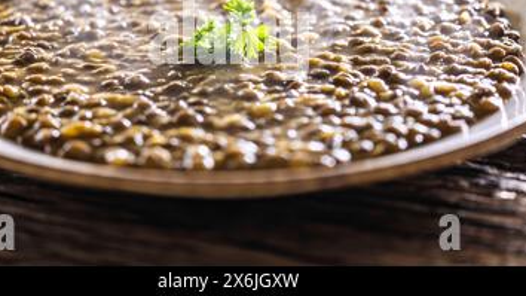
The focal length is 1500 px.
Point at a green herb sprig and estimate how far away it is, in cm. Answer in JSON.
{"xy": [234, 31], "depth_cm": 49.5}
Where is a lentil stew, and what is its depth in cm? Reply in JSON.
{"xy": [234, 112], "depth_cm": 45.7}
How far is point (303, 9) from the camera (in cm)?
53.9
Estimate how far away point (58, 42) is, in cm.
51.7
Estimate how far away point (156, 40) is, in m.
0.512
